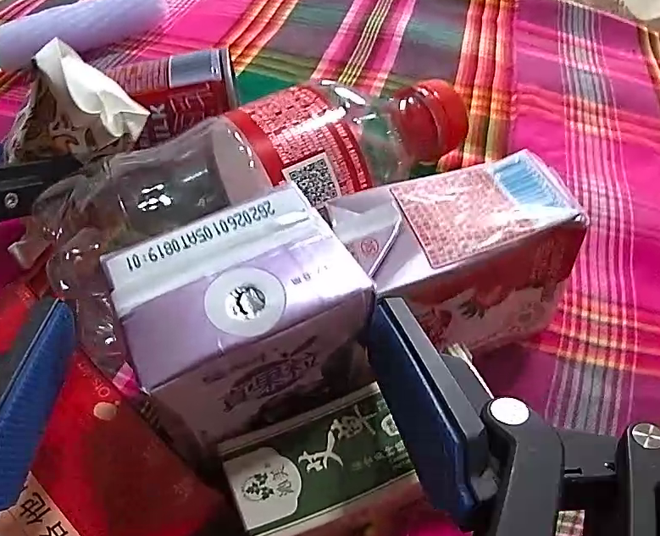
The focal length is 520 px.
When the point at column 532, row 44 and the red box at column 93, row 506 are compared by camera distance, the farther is the point at column 532, row 44.
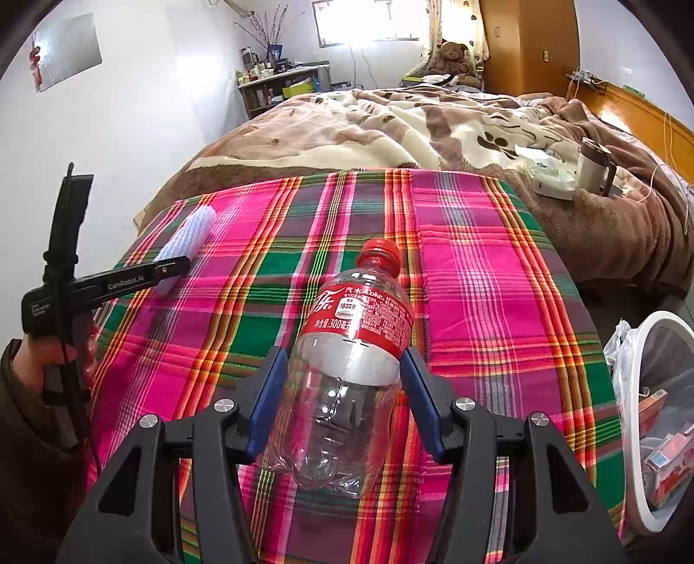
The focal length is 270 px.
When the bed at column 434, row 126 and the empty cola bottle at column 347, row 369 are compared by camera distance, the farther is the bed.
